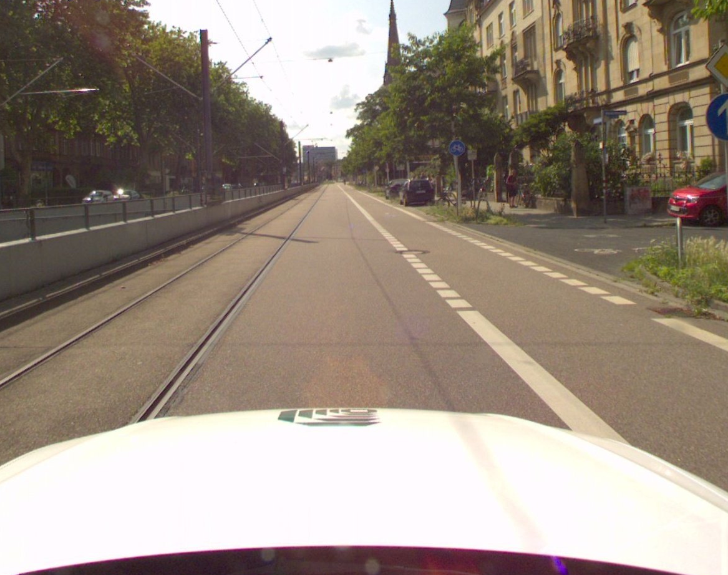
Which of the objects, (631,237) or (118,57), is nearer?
(631,237)

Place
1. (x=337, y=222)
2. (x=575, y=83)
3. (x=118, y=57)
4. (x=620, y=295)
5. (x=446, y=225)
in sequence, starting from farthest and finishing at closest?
1. (x=118, y=57)
2. (x=575, y=83)
3. (x=337, y=222)
4. (x=446, y=225)
5. (x=620, y=295)

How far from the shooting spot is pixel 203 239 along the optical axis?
55.5ft

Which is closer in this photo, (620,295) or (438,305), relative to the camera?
(438,305)

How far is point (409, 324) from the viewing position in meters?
6.70

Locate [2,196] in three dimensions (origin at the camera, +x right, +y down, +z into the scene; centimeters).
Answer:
(-1353, -326, 2137)

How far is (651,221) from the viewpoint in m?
19.3

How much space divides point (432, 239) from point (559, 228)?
15.1 ft

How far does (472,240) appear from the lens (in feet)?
50.6

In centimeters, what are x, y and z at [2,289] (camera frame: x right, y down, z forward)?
(-467, 4, 756)

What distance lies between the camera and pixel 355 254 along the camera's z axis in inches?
507

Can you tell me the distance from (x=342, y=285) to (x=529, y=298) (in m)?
2.63

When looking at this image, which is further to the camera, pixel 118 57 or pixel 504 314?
pixel 118 57

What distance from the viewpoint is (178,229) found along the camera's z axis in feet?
53.8

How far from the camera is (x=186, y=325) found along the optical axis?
661cm

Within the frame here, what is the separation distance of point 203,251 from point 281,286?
5.81 m

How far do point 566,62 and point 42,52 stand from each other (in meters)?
30.1

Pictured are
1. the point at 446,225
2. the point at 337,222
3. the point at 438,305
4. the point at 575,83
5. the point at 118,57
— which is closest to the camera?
the point at 438,305

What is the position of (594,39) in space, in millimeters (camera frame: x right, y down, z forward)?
(12012, -12803, 30923)

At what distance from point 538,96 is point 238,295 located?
3840cm

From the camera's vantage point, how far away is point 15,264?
25.8 ft

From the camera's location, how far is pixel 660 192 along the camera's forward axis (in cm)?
2226

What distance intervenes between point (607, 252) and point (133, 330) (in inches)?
377
